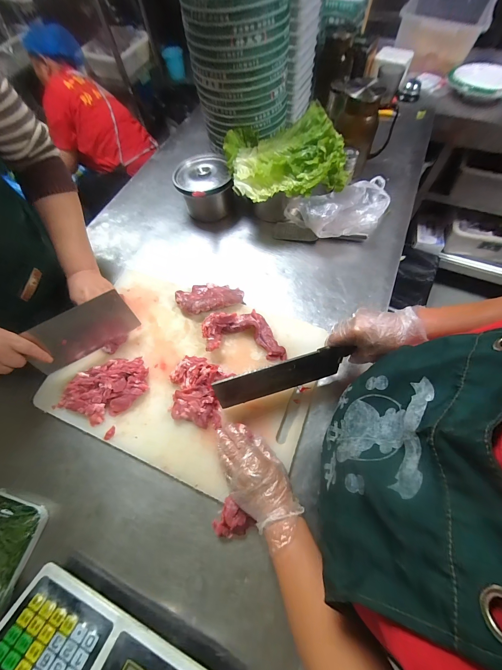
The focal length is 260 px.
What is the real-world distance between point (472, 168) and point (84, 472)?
1.741 metres

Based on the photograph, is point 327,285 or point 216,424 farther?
point 327,285

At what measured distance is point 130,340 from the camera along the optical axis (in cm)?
52.5

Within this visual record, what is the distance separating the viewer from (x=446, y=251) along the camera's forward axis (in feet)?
4.704

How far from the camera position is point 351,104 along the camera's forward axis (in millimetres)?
622

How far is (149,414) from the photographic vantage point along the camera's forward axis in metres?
0.461

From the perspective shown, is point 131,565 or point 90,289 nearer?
point 131,565

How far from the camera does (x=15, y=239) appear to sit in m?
0.478

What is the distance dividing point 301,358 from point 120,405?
0.328 metres

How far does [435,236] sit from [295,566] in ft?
5.563

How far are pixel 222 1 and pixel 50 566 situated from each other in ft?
3.389

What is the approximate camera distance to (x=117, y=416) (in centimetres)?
46.3

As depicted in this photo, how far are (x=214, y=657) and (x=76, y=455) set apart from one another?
355 mm

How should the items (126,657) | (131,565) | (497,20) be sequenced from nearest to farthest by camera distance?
(126,657), (131,565), (497,20)

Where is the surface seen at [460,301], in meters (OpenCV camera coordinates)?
(1.256, -0.197, 1.555)

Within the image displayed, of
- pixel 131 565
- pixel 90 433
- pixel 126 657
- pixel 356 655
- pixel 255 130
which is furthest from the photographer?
pixel 255 130

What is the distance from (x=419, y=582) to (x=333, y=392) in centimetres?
31.8

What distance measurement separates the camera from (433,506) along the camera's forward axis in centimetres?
17.6

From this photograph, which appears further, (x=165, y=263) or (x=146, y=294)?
(x=165, y=263)

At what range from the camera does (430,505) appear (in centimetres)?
17.8

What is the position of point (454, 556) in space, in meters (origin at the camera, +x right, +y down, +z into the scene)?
(0.119, 0.129, 0.152)

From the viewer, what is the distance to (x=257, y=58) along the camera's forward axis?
1.766 ft

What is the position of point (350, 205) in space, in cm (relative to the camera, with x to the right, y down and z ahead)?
(22.5, -29.3, 58.8)
